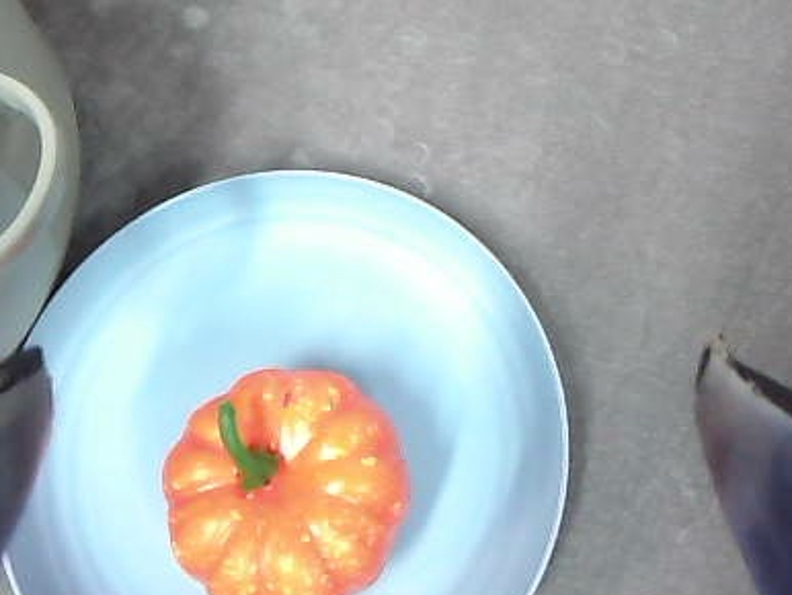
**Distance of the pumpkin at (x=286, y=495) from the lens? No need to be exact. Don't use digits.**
Two hundred eighty-five millimetres.

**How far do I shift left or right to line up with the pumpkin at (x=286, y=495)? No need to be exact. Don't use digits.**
Twenty-eight millimetres to the left.

